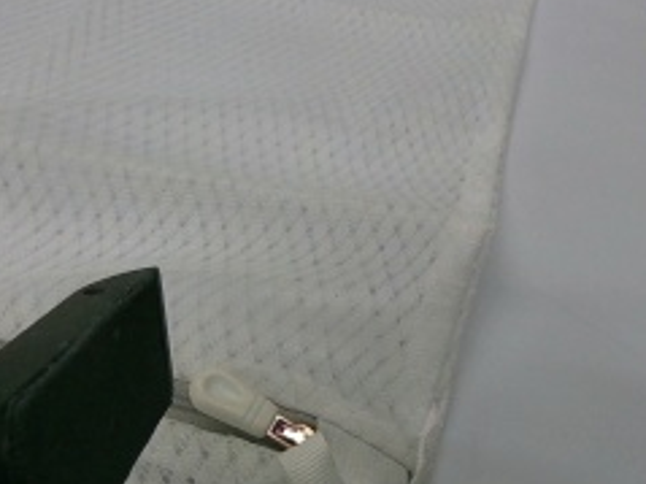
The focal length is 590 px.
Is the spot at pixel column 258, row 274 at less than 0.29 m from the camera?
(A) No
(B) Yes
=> B
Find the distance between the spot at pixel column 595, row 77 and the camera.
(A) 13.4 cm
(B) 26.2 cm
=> B
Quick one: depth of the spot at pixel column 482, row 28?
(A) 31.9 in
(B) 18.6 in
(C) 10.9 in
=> C
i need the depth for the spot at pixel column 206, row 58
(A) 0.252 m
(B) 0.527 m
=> A
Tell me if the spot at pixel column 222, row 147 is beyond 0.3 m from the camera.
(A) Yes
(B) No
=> B
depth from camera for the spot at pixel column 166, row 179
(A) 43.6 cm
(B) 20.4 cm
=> B
